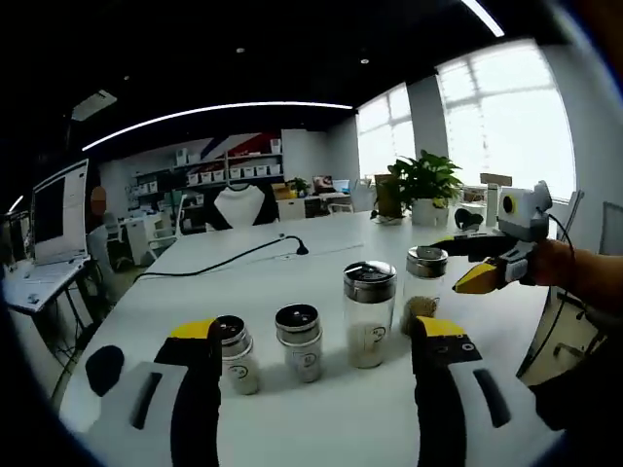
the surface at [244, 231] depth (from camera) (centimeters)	103.4
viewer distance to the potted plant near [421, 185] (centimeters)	86.6
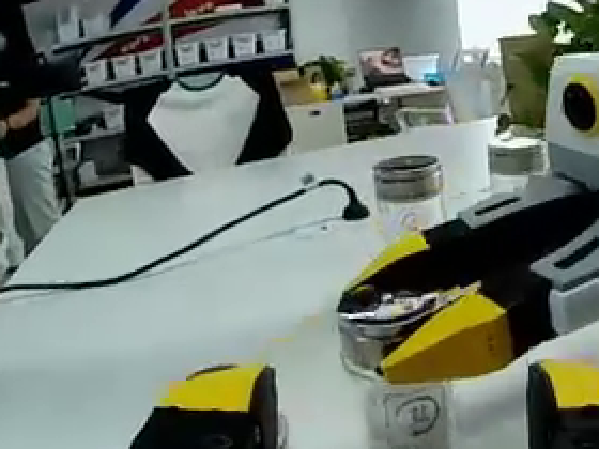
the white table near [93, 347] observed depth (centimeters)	39.3
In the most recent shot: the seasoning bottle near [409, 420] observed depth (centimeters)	17.4
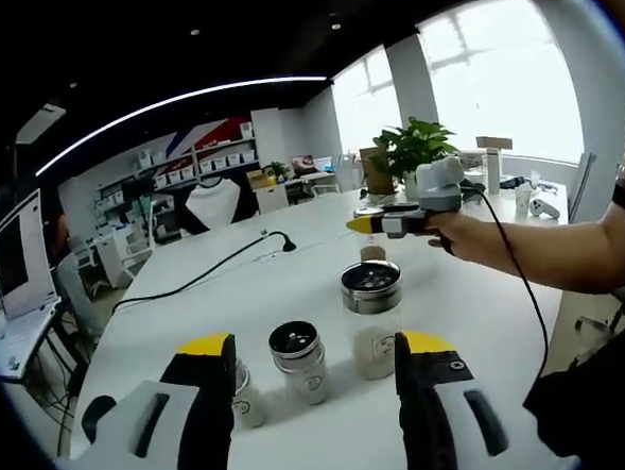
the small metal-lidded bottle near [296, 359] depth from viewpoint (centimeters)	16.1
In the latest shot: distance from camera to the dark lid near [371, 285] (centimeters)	17.2
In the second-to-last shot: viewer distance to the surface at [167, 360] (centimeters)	36.2
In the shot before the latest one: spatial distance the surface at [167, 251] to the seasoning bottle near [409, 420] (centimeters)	50.3
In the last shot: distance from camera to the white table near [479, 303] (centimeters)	25.5
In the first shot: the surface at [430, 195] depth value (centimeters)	85.4
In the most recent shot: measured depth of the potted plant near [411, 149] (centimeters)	82.4
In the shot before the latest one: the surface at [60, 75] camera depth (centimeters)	320.2
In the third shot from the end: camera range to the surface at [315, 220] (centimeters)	119.9
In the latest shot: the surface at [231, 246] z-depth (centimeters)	74.7
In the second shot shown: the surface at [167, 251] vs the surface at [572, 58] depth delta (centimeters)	45.5
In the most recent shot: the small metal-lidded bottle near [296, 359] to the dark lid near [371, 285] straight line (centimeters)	8.7
